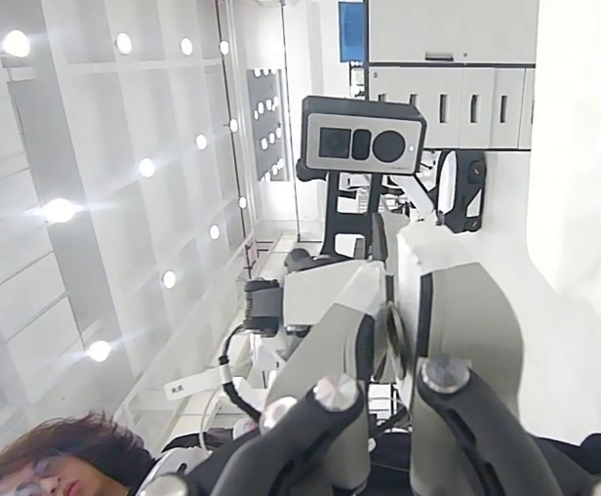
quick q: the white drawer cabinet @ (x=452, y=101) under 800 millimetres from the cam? nope
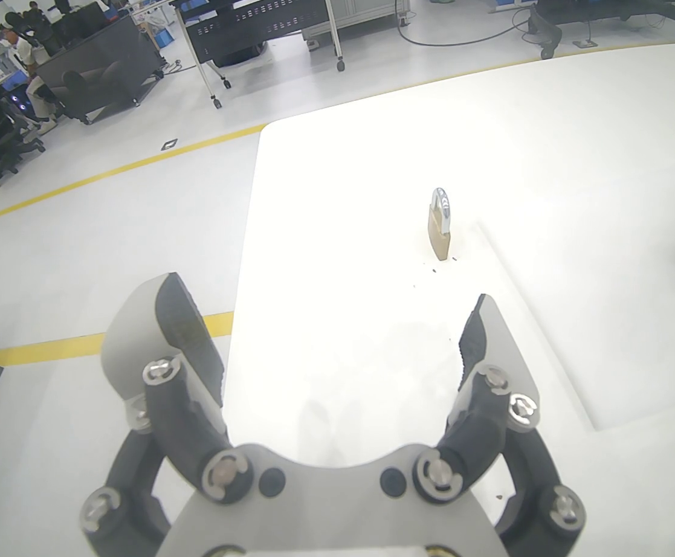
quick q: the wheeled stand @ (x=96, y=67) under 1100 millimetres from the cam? nope
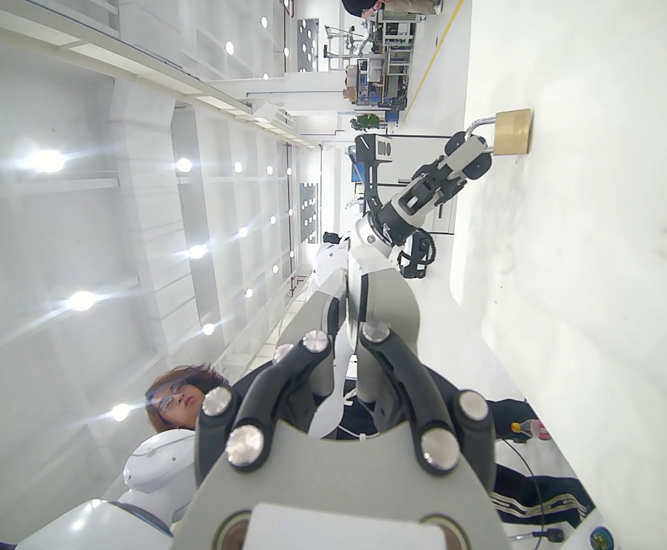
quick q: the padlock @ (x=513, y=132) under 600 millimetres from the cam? yep
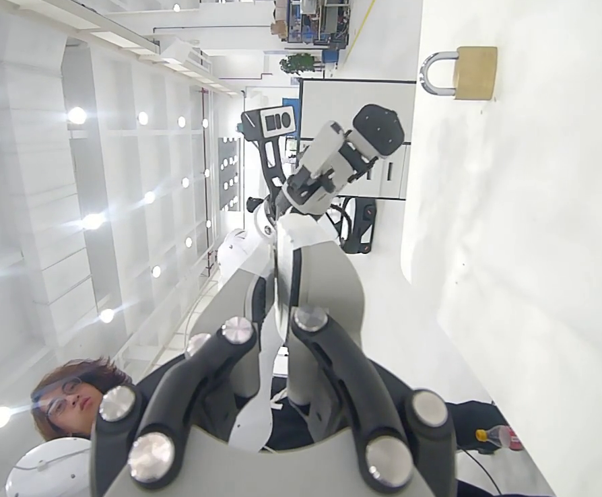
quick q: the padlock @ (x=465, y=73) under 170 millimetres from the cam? nope
